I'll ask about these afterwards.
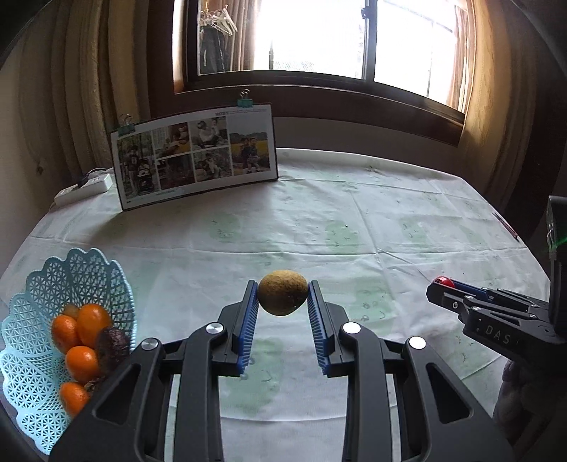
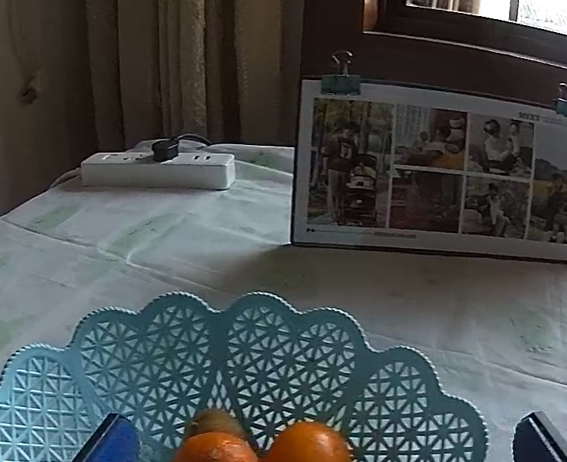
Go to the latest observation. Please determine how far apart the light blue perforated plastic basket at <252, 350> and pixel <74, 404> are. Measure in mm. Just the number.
94

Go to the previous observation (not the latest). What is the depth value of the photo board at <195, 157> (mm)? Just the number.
334

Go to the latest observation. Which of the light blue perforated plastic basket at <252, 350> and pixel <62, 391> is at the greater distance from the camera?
light blue perforated plastic basket at <252, 350>

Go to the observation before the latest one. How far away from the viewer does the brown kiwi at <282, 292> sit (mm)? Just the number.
109

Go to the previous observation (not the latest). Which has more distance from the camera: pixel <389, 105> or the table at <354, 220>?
pixel <389, 105>

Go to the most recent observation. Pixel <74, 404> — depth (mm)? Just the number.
198

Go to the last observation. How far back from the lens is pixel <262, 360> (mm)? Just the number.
229

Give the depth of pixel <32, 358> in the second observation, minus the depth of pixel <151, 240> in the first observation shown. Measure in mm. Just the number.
-71

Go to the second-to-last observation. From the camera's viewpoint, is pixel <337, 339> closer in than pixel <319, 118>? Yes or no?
yes

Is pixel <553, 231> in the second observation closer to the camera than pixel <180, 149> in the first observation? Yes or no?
no

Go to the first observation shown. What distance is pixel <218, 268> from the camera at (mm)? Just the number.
230

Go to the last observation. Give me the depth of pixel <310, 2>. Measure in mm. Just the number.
811

